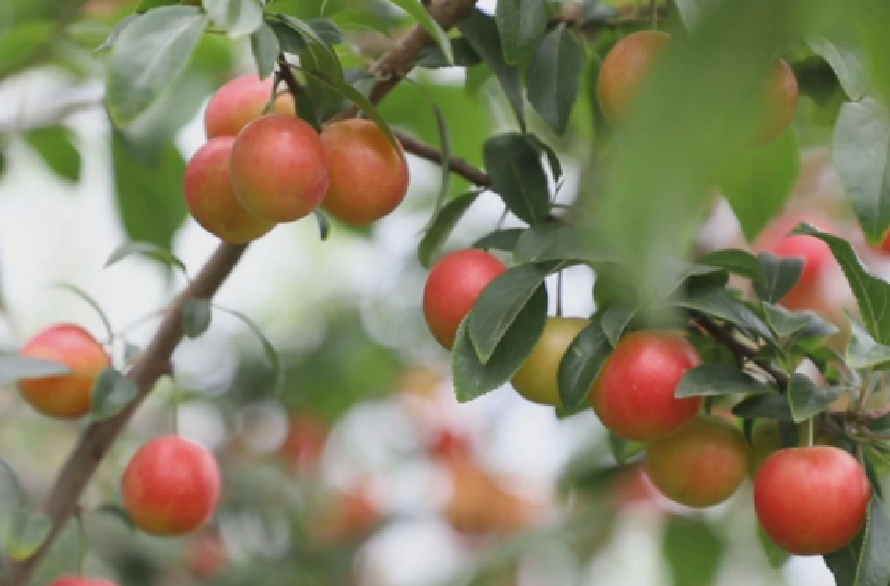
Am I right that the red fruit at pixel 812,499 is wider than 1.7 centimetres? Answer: yes
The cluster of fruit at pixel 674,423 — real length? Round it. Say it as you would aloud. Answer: sixteen centimetres
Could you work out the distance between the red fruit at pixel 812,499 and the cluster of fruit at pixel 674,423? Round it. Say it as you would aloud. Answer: five centimetres
